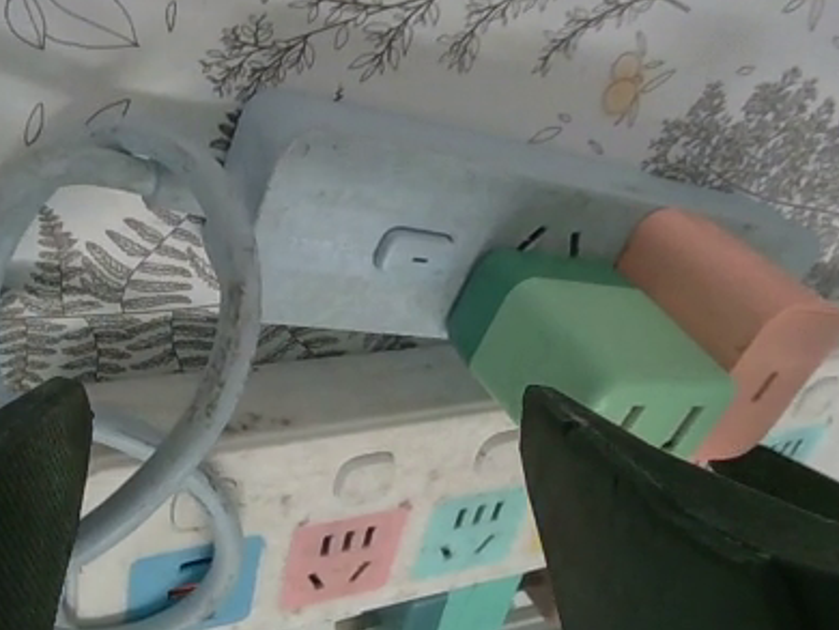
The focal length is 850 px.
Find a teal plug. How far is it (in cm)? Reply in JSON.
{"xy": [541, 321], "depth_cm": 16.8}
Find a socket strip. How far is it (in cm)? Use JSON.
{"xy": [377, 209], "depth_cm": 16.7}
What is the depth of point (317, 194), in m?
0.160
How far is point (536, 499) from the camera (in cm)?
13.7
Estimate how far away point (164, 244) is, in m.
0.189
